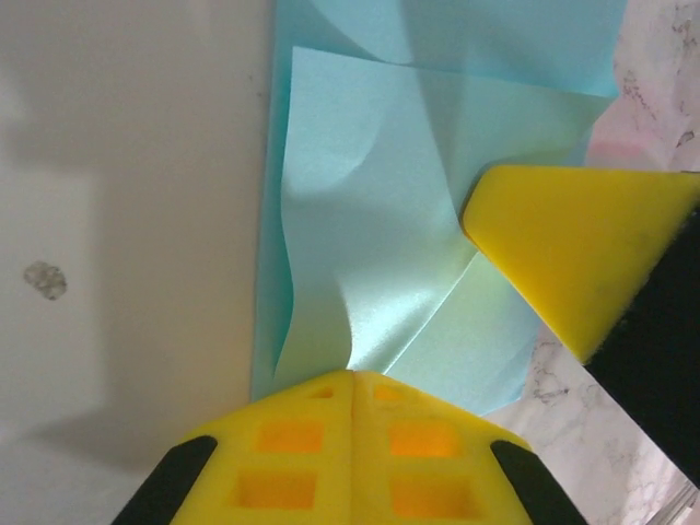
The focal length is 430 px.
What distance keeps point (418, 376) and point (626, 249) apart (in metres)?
0.057

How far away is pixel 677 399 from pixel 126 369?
0.280 ft

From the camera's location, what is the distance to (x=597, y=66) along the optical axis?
11.0 cm

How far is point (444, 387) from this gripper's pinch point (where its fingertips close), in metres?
0.034

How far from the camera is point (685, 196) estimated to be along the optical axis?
2.54 inches

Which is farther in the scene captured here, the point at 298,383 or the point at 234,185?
the point at 298,383

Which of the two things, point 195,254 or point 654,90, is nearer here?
point 195,254

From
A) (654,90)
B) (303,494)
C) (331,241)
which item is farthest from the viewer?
(654,90)

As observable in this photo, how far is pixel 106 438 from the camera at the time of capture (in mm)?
65

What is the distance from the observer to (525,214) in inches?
3.27

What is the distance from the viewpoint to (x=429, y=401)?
0.246 ft

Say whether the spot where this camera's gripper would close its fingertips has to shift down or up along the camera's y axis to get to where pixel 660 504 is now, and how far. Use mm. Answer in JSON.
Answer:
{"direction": "down", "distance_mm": 202}

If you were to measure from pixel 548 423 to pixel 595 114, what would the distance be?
0.388ft

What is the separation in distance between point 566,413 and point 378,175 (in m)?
0.152

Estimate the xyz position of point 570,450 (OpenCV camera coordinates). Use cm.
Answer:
(10.2, 8.8, 19.6)

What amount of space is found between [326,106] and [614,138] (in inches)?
4.06

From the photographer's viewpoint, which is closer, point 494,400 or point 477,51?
point 477,51

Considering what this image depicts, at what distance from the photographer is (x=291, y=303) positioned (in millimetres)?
77

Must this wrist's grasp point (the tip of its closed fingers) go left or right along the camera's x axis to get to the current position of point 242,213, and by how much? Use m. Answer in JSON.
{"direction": "left", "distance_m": 0.017}

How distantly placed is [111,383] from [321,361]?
0.038 metres

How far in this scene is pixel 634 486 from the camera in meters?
0.310

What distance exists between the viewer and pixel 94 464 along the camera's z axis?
65mm

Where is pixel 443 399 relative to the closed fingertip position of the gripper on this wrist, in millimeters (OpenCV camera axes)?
(25, 9, 23)

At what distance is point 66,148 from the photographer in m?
0.051

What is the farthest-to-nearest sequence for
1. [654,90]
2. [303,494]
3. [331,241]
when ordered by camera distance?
[654,90]
[331,241]
[303,494]

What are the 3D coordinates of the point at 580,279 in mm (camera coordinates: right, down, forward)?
(41, 3, 75)

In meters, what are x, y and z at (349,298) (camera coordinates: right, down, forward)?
(0.000, 0.007, 0.085)
